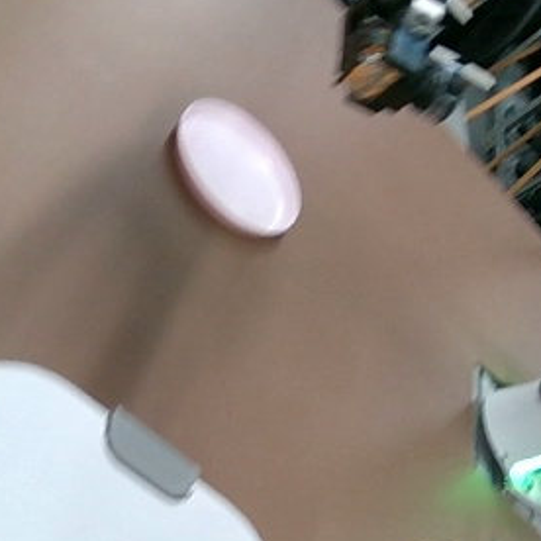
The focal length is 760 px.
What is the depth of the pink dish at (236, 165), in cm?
93.5
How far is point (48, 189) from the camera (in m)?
0.72
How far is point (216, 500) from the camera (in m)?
0.45
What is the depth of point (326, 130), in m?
1.19
